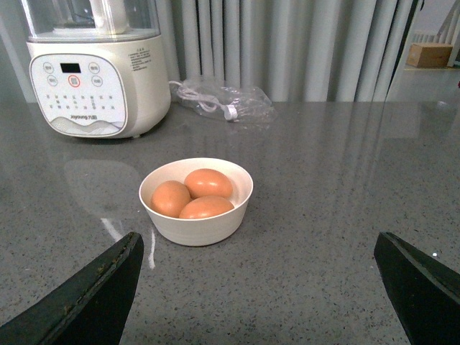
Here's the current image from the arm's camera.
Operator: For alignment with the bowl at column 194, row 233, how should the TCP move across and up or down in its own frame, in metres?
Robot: left 0.042 m / down 0.110 m
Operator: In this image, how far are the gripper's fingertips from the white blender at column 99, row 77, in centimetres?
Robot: 42.4 cm
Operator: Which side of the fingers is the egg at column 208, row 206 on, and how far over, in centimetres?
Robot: left 2.9 cm
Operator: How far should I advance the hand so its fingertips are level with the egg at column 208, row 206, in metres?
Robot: 0.146 m
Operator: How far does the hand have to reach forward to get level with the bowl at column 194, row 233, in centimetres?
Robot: 12.8 cm
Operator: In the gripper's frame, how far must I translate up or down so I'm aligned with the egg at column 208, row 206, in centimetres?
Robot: down 9.3 cm
